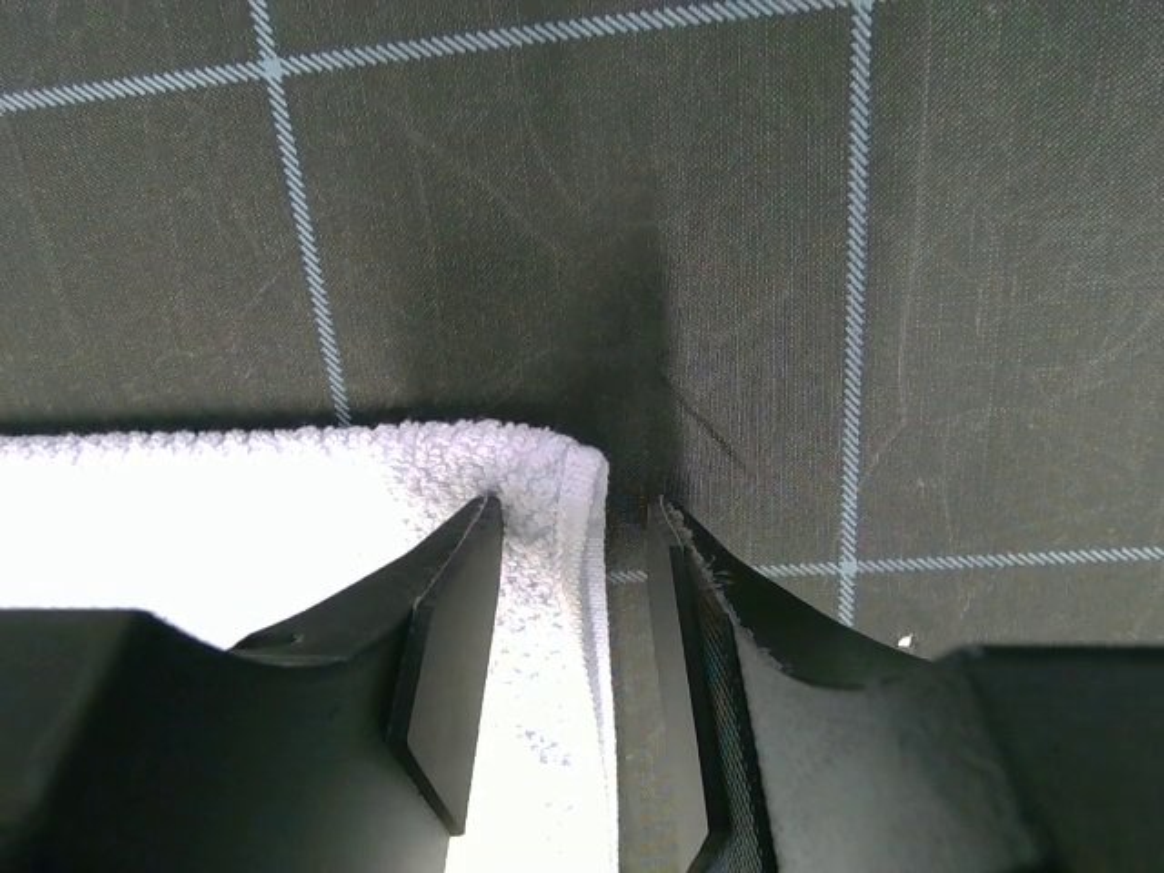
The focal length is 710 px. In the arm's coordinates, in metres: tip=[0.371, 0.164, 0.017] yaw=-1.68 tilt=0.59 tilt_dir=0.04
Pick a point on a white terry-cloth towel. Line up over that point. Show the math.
White terry-cloth towel: pixel (215, 531)
Where the gripper would land: (571, 521)
Error right in the image ~ -0.080 m
Error up in the image ~ -0.007 m
Image right, in the arm's axes = (cos(yaw), sin(yaw)) = (cos(-1.68), sin(-1.68)) = (-0.109, -0.994)
Image up, in the arm's axes = (-sin(yaw), cos(yaw)) = (0.994, -0.109)
Move = error right * image right + error up * image up = -0.080 * (-0.109, -0.994) + (-0.007) * (0.994, -0.109) = (0.002, 0.080) m
New position = tip + move = (0.371, 0.164) + (0.002, 0.080) = (0.373, 0.244) m
Length of the move = sqrt(0.002**2 + 0.080**2) = 0.080 m
Lined up before the move (within 0.02 m)? 0.080 >= 0.02, so no
